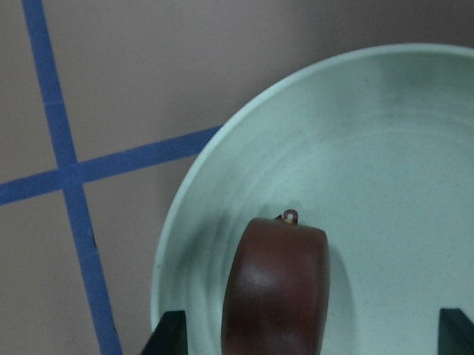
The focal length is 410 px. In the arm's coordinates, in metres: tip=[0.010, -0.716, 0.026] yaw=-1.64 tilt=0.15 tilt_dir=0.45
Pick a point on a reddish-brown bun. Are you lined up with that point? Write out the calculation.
Reddish-brown bun: pixel (275, 299)
Where the gripper would land: (309, 319)
Offset right in the picture ~ -0.011 m
Offset up in the picture ~ 0.013 m
Picture right, in the arm's axes = (cos(yaw), sin(yaw)) = (cos(-1.64), sin(-1.64)) = (-0.069, -0.998)
Picture up, in the arm's axes = (-sin(yaw), cos(yaw)) = (0.998, -0.069)
Move = offset right * picture right + offset up * picture up = -0.011 * (-0.069, -0.998) + 0.013 * (0.998, -0.069) = (0.014, 0.010) m
Goal = tip + move = (0.010, -0.716) + (0.014, 0.010) = (0.024, -0.706) m
Length of the move = sqrt(0.014**2 + 0.010**2) = 0.017 m
Lined up (within 0.02 m)? 0.017 < 0.02, so yes
